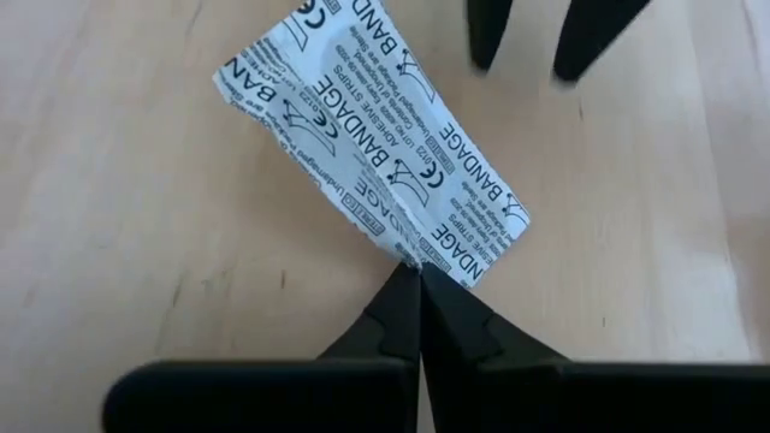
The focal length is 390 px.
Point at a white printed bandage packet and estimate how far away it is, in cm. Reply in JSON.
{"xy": [327, 79], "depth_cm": 9.2}
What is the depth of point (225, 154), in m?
0.106
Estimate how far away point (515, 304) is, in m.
0.121
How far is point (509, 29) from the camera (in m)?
0.155
